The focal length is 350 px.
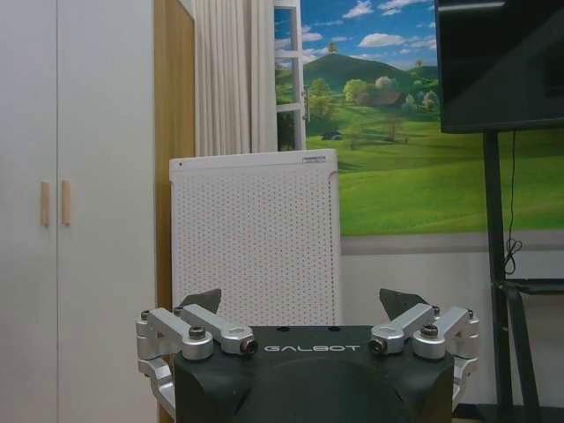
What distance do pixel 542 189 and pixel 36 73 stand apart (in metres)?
2.020

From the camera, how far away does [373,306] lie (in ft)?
4.961

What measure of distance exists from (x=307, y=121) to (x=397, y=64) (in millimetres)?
461

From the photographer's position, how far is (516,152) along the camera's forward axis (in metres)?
1.418

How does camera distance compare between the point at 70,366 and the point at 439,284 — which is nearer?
the point at 70,366

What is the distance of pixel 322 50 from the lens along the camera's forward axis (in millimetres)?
1588

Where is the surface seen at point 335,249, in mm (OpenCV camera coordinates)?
(161, 102, 1058)

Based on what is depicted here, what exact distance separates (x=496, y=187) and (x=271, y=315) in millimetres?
973

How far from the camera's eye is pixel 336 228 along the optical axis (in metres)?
1.065

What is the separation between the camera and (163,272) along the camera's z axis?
3.975 feet

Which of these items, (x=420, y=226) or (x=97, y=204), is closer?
(x=97, y=204)

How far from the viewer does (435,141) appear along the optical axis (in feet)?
4.856

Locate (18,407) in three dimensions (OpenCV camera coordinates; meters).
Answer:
(-0.954, 0.694, 1.254)

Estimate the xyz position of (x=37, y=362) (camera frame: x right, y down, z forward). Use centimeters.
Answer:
(-88.3, 52.9, 124.4)

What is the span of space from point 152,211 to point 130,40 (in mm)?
615

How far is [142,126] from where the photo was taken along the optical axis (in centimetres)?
120.1

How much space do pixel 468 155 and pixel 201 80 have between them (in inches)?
47.14

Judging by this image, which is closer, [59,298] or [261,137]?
[59,298]

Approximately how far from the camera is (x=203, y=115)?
5.006 ft

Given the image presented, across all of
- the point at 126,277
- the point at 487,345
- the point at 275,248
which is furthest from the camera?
the point at 487,345

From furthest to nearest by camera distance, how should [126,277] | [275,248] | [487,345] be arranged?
1. [487,345]
2. [126,277]
3. [275,248]

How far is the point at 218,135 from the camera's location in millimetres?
1510

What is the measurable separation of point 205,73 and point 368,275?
1.147m
